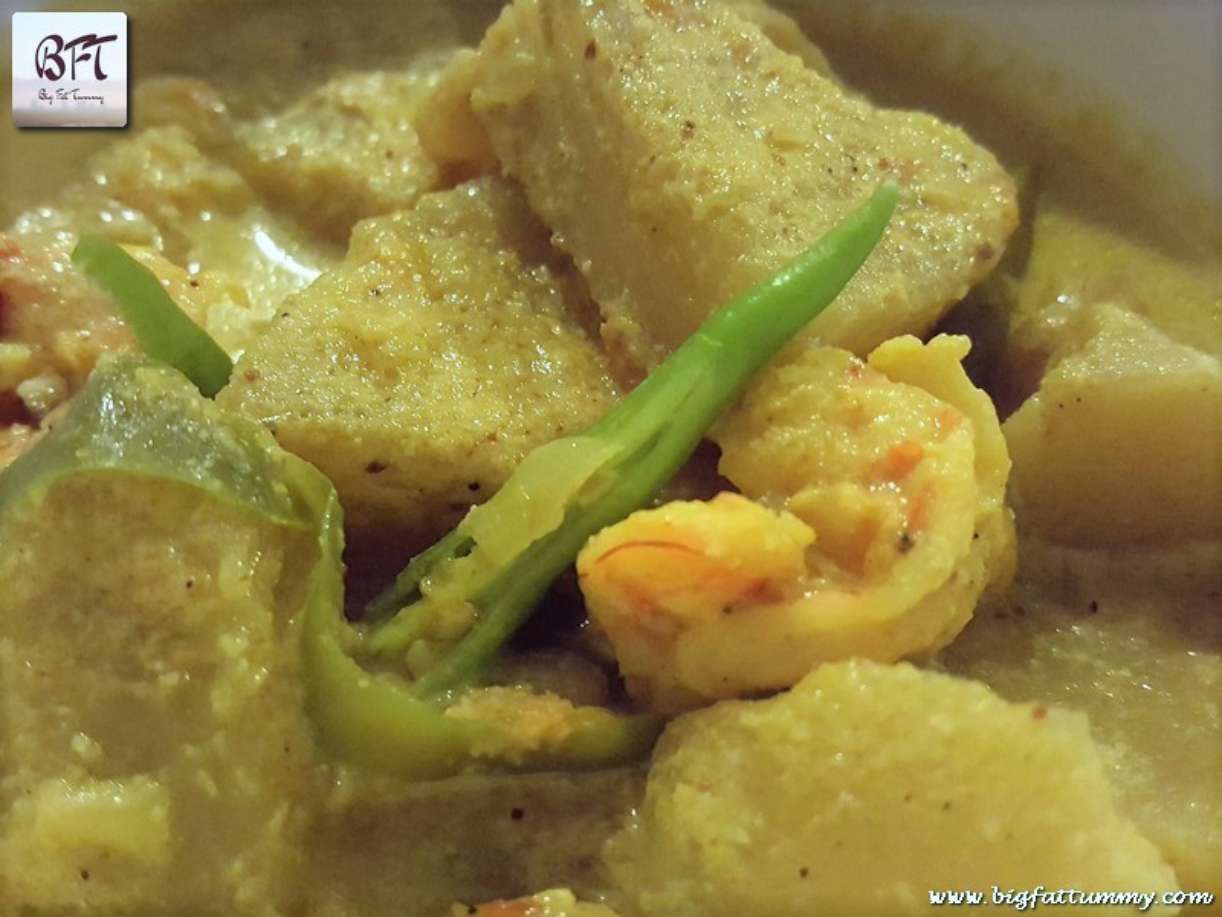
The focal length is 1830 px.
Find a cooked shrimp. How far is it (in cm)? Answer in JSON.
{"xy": [813, 532], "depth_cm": 12.2}
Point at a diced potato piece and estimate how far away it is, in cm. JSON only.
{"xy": [428, 362], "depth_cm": 13.8}
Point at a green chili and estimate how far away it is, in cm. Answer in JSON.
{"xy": [605, 466], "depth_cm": 12.5}
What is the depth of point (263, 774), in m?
0.119
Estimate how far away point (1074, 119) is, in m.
0.178
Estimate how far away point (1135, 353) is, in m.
0.144
